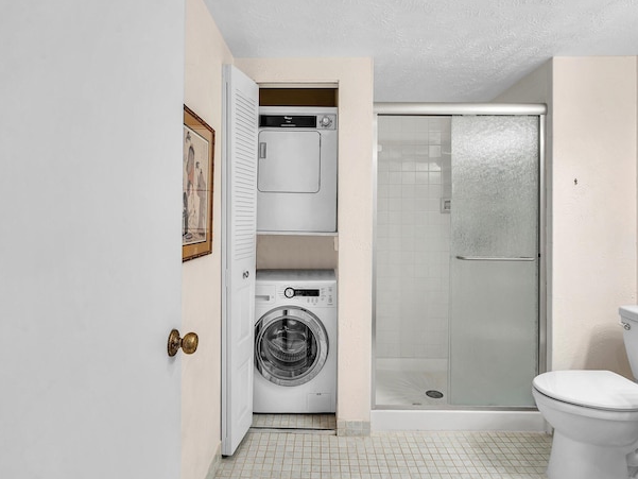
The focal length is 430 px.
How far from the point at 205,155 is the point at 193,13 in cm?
59

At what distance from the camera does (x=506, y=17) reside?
217 cm

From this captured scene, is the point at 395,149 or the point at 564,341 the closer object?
the point at 564,341

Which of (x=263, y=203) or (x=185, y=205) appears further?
(x=263, y=203)

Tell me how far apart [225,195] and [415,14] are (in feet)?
4.36

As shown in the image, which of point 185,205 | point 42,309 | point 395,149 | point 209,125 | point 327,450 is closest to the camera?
point 42,309

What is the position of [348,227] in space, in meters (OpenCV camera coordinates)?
(0.19, -0.07, 2.74)

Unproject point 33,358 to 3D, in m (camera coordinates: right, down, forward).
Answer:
(-0.30, 0.13, 0.45)

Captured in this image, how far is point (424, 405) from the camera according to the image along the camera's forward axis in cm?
284

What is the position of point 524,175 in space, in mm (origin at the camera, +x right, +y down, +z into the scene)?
(1315, -406, 2767)

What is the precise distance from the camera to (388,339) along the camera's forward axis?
3833 millimetres

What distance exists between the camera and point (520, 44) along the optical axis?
2.49 metres

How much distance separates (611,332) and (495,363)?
28.5 inches

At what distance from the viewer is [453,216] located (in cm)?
281

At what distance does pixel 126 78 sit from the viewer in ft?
2.15

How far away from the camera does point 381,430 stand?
275 centimetres

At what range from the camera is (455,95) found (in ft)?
11.3

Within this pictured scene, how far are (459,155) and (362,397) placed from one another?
5.45 feet

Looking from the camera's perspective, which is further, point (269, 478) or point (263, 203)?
point (263, 203)

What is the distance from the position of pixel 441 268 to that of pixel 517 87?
4.97ft

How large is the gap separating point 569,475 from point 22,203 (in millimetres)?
2544

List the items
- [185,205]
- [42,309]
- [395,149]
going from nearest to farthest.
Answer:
[42,309]
[185,205]
[395,149]

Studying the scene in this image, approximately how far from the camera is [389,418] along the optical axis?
2.76 m
